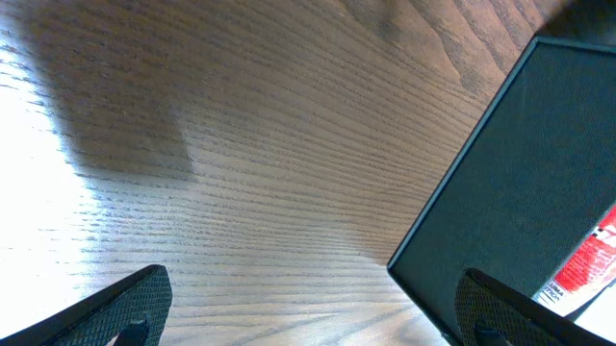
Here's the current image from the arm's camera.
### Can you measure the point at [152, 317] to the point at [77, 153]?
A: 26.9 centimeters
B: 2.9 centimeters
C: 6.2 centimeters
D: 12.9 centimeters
C: 6.2 centimeters

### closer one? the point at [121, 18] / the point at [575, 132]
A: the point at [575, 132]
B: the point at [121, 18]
B: the point at [121, 18]

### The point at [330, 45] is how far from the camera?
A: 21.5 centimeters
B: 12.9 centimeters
B: 12.9 centimeters

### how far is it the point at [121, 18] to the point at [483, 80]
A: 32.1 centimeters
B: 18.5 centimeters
B: 18.5 centimeters

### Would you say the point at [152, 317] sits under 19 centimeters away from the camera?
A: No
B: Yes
B: Yes

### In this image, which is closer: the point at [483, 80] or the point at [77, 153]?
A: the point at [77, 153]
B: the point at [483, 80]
A: the point at [77, 153]

